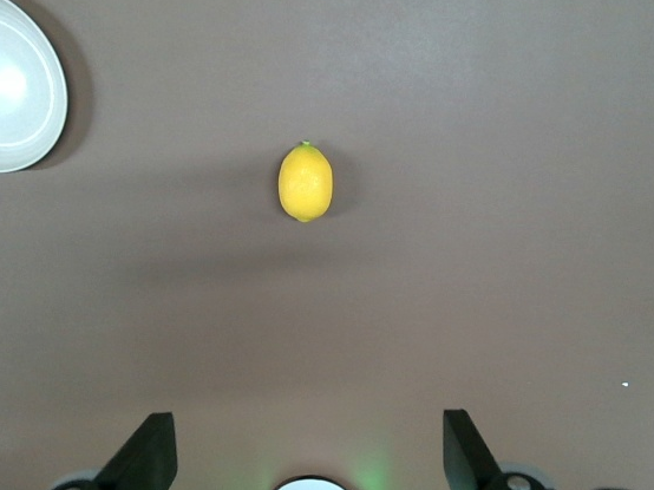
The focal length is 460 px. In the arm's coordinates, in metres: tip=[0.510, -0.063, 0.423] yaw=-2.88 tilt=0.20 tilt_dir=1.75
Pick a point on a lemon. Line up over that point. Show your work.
Lemon: pixel (305, 183)
Where the gripper would land: (333, 193)
Gap right in the image: about -0.029 m
Gap up in the image: about 0.024 m
Image right, in the arm's axes = (cos(yaw), sin(yaw)) = (cos(-2.88), sin(-2.88)) = (-0.966, -0.259)
Image up, in the arm's axes = (-sin(yaw), cos(yaw)) = (0.259, -0.966)
Move = gap right * image right + gap up * image up = -0.029 * (-0.966, -0.259) + 0.024 * (0.259, -0.966) = (0.034, -0.016) m
Goal = tip + move = (0.510, -0.063) + (0.034, -0.016) = (0.544, -0.079) m
Length of the move = sqrt(0.034^2 + (-0.016)^2) = 0.038 m
Lined up before the move (within 0.02 m)? 0.038 >= 0.02, so no
